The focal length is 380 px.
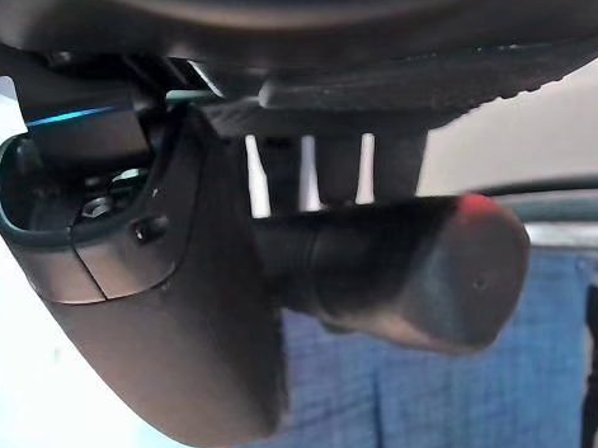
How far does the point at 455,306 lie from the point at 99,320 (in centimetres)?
6.2

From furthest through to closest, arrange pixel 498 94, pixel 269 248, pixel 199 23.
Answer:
pixel 269 248 > pixel 498 94 > pixel 199 23

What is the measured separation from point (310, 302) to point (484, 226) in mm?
40

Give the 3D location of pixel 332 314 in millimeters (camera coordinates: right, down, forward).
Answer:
(7, 20, 84)

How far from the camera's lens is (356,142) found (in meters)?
0.115

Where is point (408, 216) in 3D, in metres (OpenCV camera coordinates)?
(0.020, -0.001, 0.073)

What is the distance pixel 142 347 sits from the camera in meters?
0.064

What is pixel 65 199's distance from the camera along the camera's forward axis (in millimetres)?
58

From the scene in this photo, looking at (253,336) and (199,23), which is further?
(253,336)

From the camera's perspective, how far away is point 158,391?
70mm

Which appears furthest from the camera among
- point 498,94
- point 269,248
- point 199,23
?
point 269,248

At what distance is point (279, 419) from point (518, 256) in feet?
0.193

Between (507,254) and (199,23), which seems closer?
(199,23)

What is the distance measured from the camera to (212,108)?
0.220ft

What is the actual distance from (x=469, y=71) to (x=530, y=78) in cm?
1.2

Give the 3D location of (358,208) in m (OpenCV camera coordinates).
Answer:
(0.013, -0.003, 0.086)

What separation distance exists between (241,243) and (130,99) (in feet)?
0.093

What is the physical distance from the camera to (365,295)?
0.074 m

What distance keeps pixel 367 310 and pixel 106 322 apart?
47 millimetres

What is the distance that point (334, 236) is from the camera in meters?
0.085

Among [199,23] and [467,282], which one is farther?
[467,282]

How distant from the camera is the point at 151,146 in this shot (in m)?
0.057

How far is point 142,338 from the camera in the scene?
62mm
